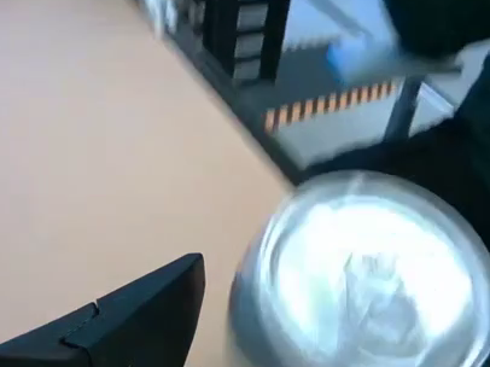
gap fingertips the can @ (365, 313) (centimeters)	3.3
